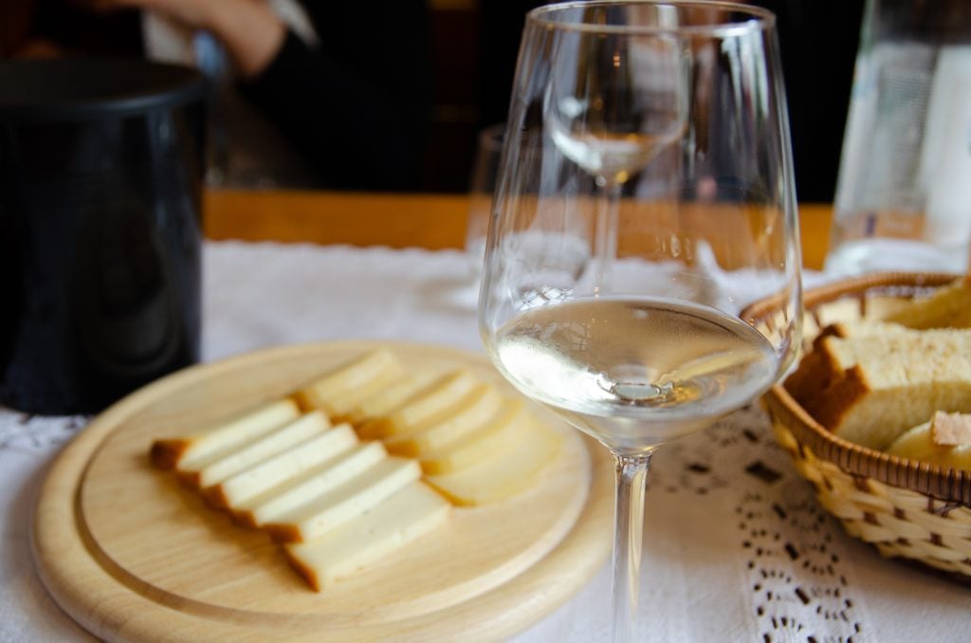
The depth of the glass tumbler in background @ (483, 192) is 835 millimetres.
The glass tumbler in background @ (483, 192) and the sliced cheese @ (370, 536) are 309 millimetres apart.
The longest side of the glass tumbler in background @ (483, 192) is approximately 90 millimetres.
